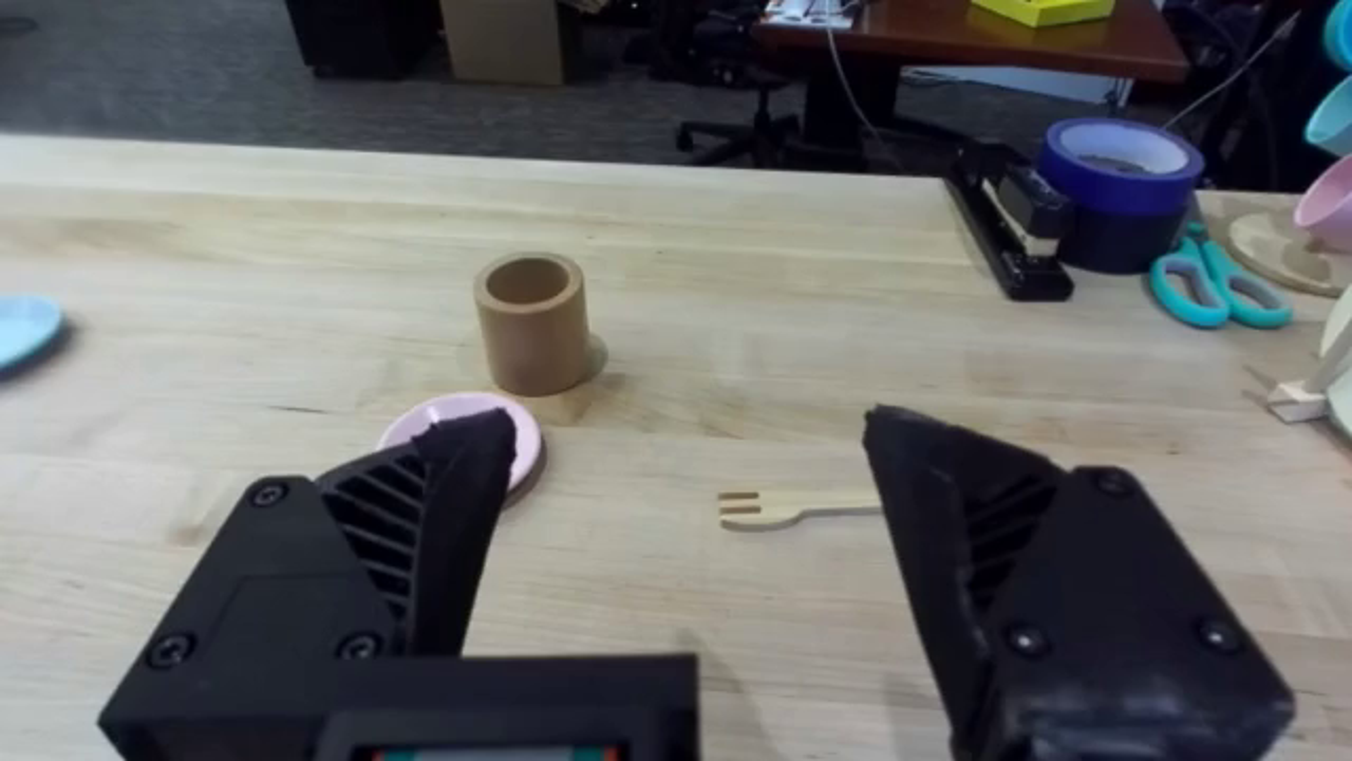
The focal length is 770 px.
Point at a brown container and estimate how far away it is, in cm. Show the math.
Pixel: (529, 286)
Edges: (526, 255), (540, 394)
Apparent span = √((540 - 526)² + (394 - 255)²) = 140 px
Physical span ≈ 7.7 cm
Depth = focal length · physical span / apparent span = 770 · 7.7 / 140 = 42.4 cm
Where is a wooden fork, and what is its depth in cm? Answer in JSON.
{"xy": [753, 510], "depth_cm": 36.1}
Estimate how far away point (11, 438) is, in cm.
40.0
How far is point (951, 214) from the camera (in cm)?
58.4
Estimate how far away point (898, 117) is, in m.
2.749
